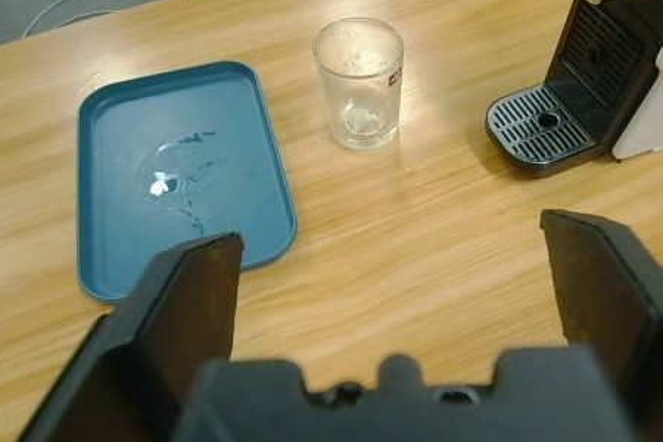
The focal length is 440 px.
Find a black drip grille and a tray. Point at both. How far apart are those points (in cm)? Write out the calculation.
Black drip grille: at (601, 53), depth ≈ 33.3 cm
Tray: at (179, 153), depth ≈ 40.0 cm
Offset across the image ≈ 36.0 cm
Depth offset = 40.0 - 33.3 = 6.7 cm
Total distance = √(offset across the image² + depth offset²) = √(36.0² + 6.7²) = 36.6 cm
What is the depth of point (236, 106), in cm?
42.6
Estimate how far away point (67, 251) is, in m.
0.36
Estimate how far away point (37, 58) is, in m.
0.46
